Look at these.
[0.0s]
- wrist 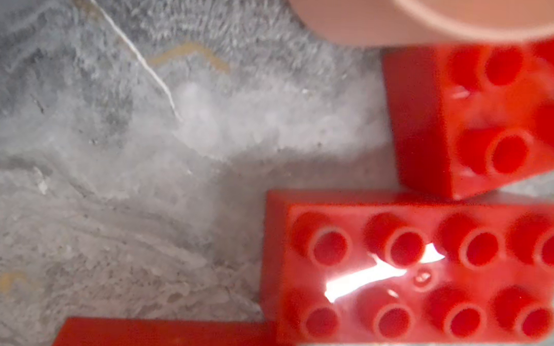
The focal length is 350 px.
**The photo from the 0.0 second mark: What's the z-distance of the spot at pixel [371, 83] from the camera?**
3.9 inches.

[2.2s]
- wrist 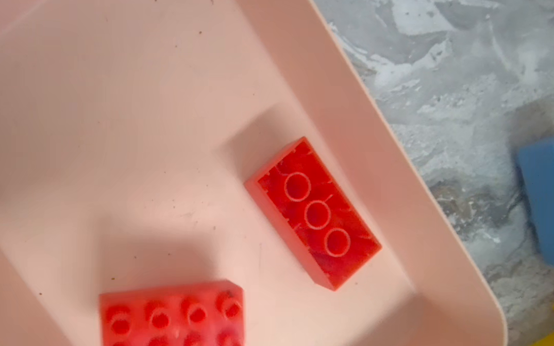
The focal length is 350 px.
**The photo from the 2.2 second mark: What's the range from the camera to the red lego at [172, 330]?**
5.6 inches.

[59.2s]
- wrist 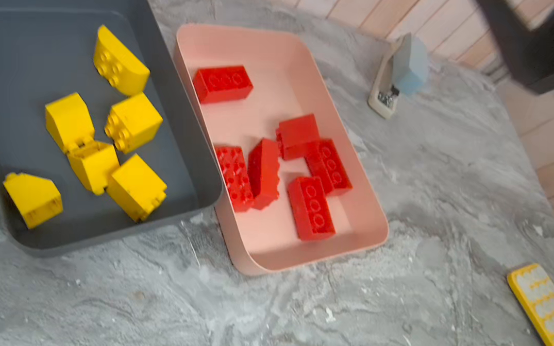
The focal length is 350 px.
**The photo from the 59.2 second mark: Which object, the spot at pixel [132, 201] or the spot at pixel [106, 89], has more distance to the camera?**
The spot at pixel [106, 89].

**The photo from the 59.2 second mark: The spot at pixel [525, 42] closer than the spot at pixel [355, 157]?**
Yes.

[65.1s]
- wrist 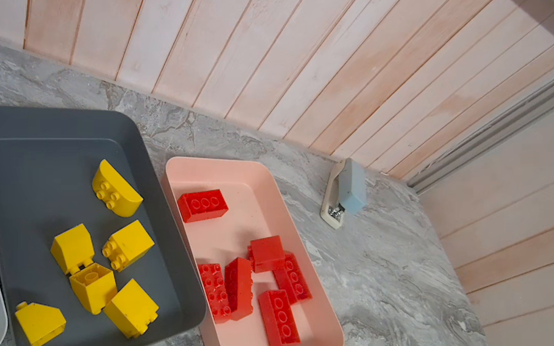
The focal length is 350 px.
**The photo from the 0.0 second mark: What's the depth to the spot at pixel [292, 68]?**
3.7 inches.

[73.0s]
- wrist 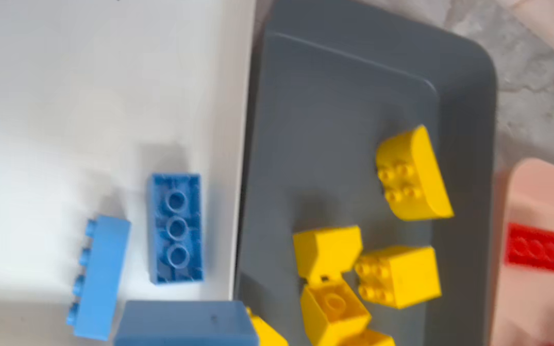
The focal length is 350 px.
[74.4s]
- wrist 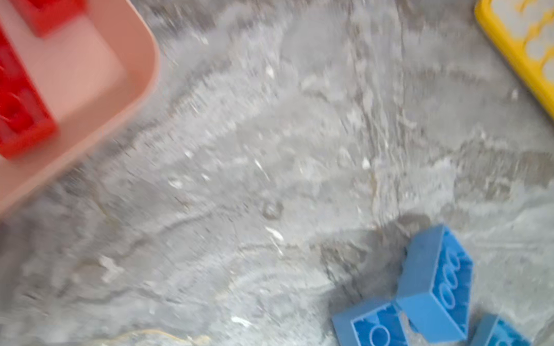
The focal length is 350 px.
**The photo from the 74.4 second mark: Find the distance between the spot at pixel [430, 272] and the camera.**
8.7 inches.

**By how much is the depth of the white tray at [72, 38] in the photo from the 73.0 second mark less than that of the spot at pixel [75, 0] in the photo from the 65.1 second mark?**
9.0 inches.

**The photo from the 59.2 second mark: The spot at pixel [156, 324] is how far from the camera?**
10.4 inches.

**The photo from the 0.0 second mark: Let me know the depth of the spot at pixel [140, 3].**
3.2 inches.

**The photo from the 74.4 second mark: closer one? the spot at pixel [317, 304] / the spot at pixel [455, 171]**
The spot at pixel [317, 304].

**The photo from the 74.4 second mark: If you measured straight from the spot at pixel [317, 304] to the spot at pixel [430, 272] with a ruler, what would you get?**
2.5 inches.

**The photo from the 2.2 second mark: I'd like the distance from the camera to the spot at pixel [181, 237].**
6.8 inches.

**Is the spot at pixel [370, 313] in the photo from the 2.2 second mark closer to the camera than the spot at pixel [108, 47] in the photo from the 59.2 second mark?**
Yes.

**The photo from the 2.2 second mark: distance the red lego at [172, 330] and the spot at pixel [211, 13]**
5.9 inches.

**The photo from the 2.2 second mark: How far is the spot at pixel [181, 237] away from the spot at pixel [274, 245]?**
2.0 inches.

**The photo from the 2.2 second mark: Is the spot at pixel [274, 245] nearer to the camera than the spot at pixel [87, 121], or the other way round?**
The spot at pixel [87, 121].

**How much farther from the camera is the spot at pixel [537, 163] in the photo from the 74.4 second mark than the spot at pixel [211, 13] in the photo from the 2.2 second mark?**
5.5 inches.

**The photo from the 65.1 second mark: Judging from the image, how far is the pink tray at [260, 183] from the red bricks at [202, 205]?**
5.2 inches.

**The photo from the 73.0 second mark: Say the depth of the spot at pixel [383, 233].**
11.9 inches.

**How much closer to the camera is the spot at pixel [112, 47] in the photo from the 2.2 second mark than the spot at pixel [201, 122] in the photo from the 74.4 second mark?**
1.8 inches.

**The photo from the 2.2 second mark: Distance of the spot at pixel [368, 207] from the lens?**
8.1 inches.

